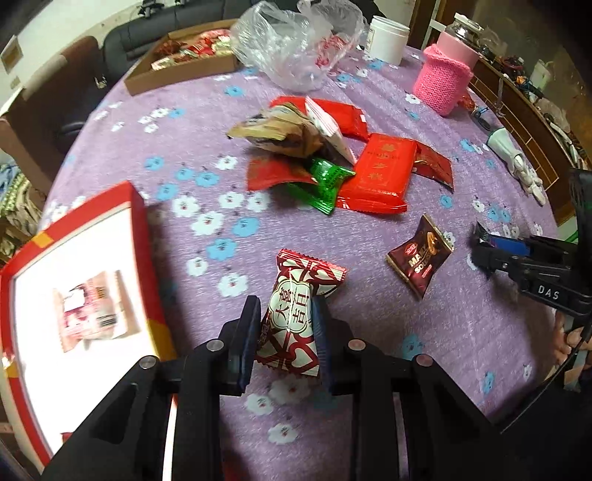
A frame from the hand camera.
What is the distance between the camera and the red-rimmed box at (148, 259)?
14.5 cm
the purple flowered cloth at (192, 121) or the red-and-white heart-patterned candy packet at (296, 315) nearer to camera
the red-and-white heart-patterned candy packet
Is the camera more than 23 cm away from the surface at (326, 207)?
no
